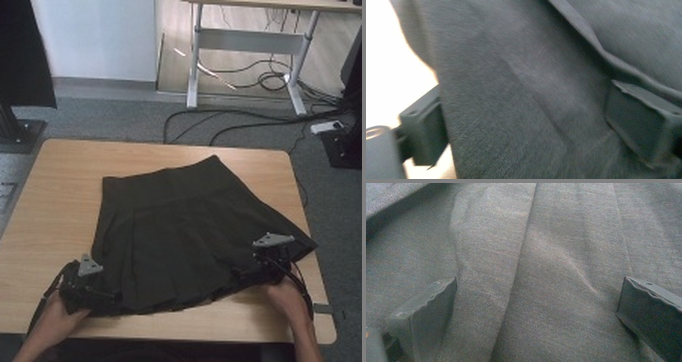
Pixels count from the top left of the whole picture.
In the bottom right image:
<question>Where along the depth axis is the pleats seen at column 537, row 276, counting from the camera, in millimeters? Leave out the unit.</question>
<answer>98</answer>
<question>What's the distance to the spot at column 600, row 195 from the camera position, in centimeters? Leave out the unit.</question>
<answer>12.8</answer>
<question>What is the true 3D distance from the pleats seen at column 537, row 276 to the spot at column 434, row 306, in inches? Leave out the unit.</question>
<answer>2.2</answer>
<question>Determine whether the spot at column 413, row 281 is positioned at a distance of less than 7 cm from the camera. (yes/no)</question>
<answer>no</answer>
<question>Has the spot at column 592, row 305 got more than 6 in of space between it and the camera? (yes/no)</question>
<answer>no</answer>
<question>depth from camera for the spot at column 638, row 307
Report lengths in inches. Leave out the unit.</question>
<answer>2.9</answer>
